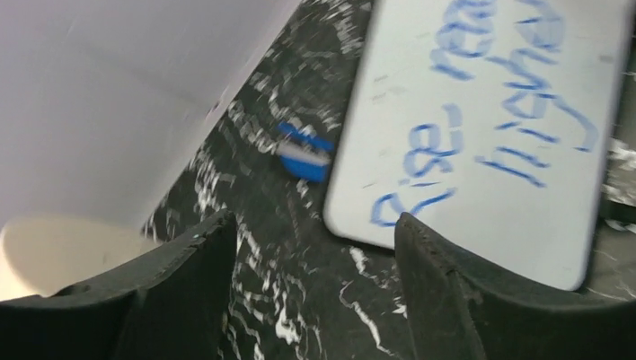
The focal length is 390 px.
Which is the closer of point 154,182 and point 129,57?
point 129,57

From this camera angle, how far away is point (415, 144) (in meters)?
0.242

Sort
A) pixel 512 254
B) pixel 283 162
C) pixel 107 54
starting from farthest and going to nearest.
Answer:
1. pixel 107 54
2. pixel 283 162
3. pixel 512 254

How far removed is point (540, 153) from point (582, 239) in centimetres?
7.2

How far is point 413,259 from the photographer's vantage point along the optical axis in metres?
0.117

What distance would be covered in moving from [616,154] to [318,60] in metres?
0.364

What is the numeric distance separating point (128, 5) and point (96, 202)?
33.1cm

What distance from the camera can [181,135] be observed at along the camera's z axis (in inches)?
25.96

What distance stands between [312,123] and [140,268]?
1.435 feet

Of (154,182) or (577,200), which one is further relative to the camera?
(154,182)

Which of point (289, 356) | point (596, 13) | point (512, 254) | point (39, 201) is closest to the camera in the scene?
point (512, 254)

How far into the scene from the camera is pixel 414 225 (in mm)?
123

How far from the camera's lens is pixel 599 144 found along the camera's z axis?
28.3 cm

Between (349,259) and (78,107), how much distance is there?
439mm

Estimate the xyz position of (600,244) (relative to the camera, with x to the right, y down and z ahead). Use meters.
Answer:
(0.217, 0.050, 0.295)

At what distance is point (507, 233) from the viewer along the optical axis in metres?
0.260

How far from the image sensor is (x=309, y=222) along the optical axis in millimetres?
474

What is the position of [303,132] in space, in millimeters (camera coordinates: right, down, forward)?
(-20, -64, 518)

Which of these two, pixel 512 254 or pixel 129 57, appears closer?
pixel 512 254

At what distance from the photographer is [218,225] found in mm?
121

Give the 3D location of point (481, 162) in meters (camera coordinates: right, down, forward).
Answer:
(0.108, -0.012, 0.255)

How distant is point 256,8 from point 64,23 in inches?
10.20

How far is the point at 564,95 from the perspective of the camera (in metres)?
0.275
